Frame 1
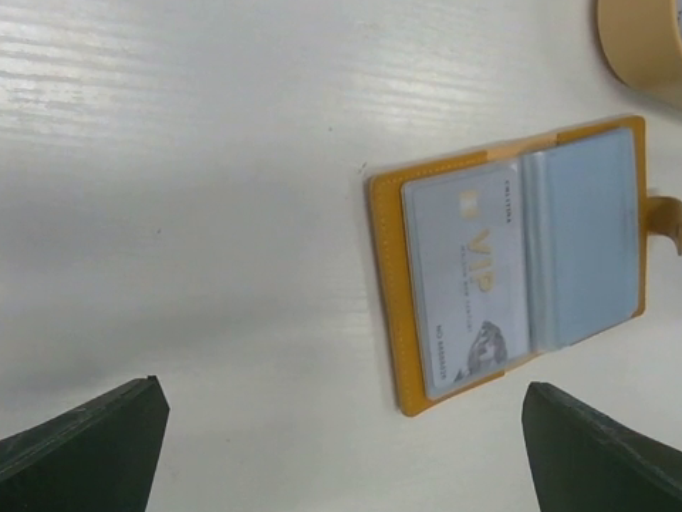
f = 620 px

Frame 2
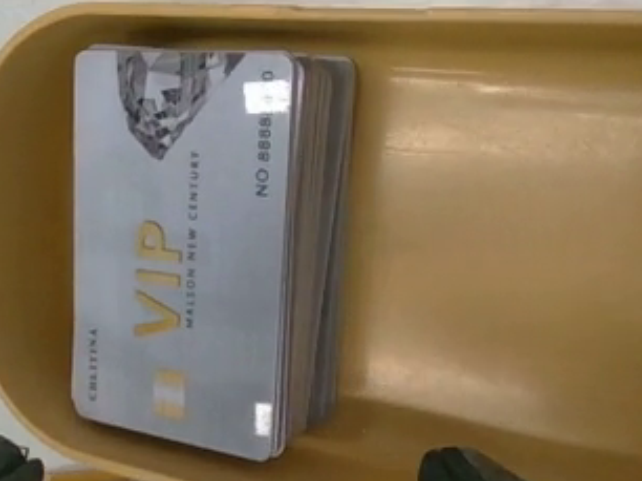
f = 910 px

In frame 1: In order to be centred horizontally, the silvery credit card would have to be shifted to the left.
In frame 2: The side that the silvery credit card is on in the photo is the left.
